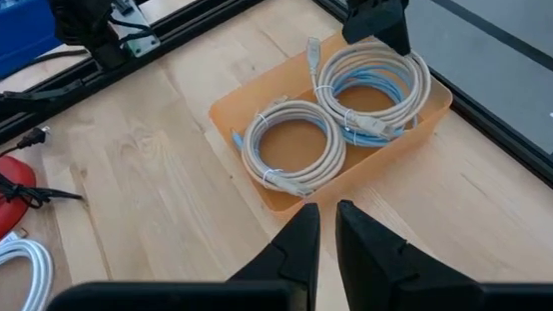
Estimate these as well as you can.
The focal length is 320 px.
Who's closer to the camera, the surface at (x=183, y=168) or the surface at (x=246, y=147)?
The surface at (x=246, y=147)

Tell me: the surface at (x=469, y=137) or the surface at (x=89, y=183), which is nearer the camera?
The surface at (x=469, y=137)

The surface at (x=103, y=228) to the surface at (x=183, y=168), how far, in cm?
~13.2 centimeters

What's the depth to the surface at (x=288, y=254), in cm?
~6.8 centimeters

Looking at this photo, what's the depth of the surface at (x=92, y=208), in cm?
~47.0 centimeters

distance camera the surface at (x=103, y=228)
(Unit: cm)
~44.9 centimeters

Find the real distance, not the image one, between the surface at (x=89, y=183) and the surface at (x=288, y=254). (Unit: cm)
~51.1 centimeters

